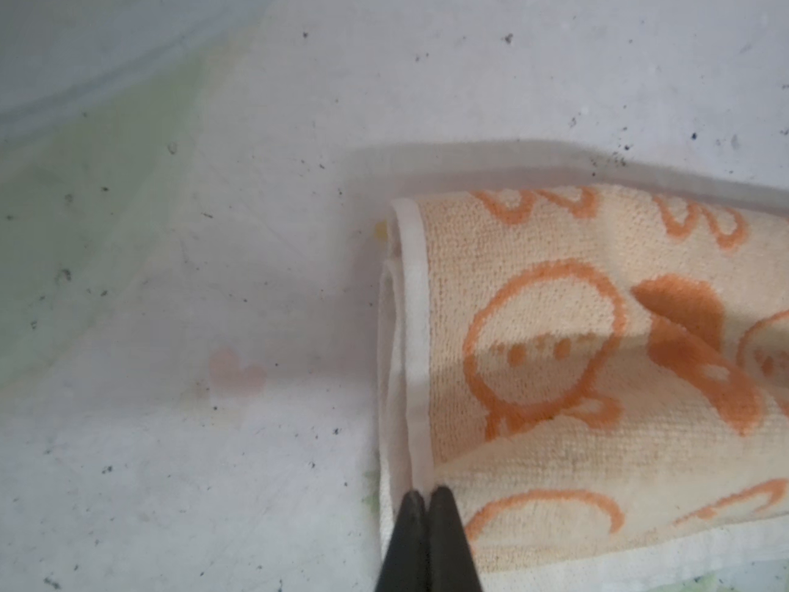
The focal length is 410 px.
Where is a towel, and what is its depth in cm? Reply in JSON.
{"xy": [685, 388], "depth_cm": 11.8}
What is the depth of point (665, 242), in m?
0.128
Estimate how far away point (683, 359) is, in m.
0.124
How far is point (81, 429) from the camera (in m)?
0.113
